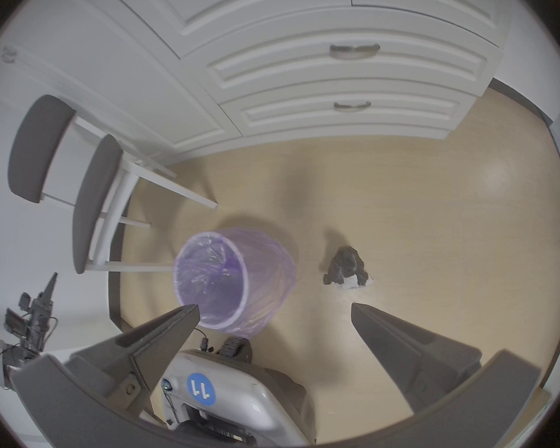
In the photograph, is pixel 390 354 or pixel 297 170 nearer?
pixel 390 354

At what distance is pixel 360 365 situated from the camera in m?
0.41

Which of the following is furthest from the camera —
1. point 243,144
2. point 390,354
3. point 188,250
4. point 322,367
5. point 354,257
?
point 243,144

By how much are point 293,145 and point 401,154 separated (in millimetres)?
409

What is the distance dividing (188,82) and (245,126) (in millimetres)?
249

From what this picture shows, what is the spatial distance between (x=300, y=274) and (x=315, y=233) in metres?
0.14

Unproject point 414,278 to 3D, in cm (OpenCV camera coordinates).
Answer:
(42.0, 16.8, 42.2)

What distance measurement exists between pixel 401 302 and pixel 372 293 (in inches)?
4.10

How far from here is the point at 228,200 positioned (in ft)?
2.16

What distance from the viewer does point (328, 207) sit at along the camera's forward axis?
0.54 metres

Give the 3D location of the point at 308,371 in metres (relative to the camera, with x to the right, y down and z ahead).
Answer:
(0.105, 0.505, 0.452)

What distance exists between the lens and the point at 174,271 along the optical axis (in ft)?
1.24

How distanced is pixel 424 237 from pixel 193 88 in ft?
2.74

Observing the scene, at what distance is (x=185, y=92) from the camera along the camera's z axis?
1.204 ft

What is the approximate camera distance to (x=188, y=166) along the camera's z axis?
781mm

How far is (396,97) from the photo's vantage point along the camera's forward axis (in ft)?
1.11

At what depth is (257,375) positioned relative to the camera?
0.31 m

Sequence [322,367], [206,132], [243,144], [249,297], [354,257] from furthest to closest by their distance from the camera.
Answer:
[243,144] → [206,132] → [322,367] → [354,257] → [249,297]

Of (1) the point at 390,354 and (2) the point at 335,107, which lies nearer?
(1) the point at 390,354

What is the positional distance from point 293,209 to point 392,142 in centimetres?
44.9

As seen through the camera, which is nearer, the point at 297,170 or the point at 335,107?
the point at 335,107

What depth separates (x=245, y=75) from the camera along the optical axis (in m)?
0.33

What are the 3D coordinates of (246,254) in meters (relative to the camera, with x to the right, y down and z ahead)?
(-0.072, 0.064, 0.345)
